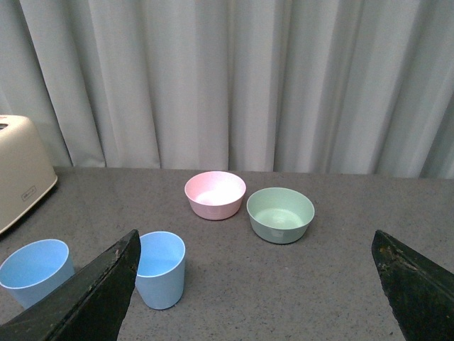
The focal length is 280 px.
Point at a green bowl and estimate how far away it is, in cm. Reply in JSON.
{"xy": [281, 212], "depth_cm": 55.0}
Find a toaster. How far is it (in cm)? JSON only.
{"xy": [27, 173], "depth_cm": 54.6}
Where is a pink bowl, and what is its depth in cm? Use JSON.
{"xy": [215, 193], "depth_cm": 61.0}
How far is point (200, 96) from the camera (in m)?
0.605
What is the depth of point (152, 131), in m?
0.668
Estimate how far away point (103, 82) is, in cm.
58.7
